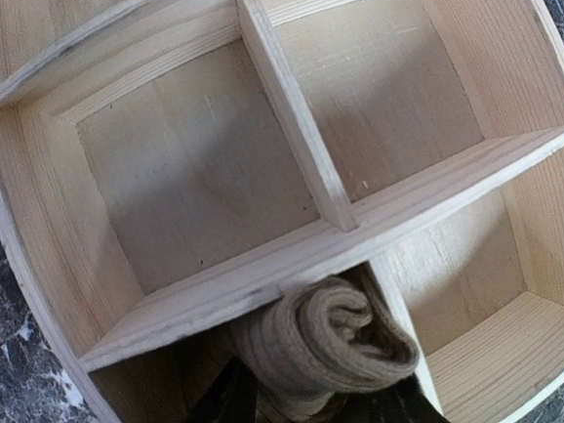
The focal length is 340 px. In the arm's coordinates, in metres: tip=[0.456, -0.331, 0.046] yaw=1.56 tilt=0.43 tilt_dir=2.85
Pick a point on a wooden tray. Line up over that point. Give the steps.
Wooden tray: at (269, 124)
Where the gripper would land: (311, 367)
Offset right in the picture ≈ -0.011 m
Offset up in the picture ≈ 0.076 m
Picture right, in the arm's axes = (cos(yaw), sin(yaw)) = (cos(1.56), sin(1.56)) = (0.011, 1.000)
Picture up, in the arm's axes = (-sin(yaw), cos(yaw)) = (-1.000, 0.011)
Move = offset right × picture right + offset up × picture up = -0.011 × (0.011, 1.000) + 0.076 × (-1.000, 0.011) = (-0.076, -0.010) m
New position = tip + move = (0.456, -0.331) + (-0.076, -0.010) = (0.380, -0.341) m
Length of the move = √((-0.076)² + (-0.010)²) = 0.077 m
Lined up to begin with (within 0.02 m)? 0.077 ≥ 0.02, so no
